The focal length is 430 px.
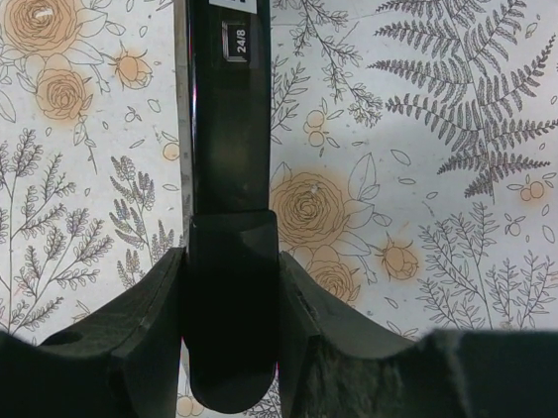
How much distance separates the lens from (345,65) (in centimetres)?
23.1

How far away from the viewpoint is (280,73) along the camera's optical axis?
226mm

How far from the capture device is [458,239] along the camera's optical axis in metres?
0.239

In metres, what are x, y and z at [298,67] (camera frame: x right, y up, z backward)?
(0.010, 0.074, -0.228)

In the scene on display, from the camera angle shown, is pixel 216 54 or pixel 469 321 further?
pixel 469 321

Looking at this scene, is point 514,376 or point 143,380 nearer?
point 514,376

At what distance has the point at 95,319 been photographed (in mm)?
82

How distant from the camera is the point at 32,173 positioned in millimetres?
210

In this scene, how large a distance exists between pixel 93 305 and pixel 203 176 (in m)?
0.136

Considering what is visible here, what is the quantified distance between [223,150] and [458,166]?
0.164 meters

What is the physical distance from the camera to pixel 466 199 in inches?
9.44

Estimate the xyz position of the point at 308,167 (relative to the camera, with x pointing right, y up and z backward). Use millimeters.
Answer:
(15, 22, -229)

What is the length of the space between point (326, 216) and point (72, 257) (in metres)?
0.135

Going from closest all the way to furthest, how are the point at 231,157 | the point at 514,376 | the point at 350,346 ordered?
the point at 514,376 < the point at 350,346 < the point at 231,157

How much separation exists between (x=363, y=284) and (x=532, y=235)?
0.314ft

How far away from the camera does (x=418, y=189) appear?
23.6 centimetres

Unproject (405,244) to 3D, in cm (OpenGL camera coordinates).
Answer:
(6.6, -1.9, -23.6)

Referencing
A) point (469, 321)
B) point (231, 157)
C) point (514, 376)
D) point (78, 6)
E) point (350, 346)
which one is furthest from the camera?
point (469, 321)

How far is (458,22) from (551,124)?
0.244 ft

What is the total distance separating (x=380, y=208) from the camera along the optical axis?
23.4cm

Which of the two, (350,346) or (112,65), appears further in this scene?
(112,65)

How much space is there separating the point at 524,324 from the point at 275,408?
0.466 feet

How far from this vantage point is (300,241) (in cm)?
22.8
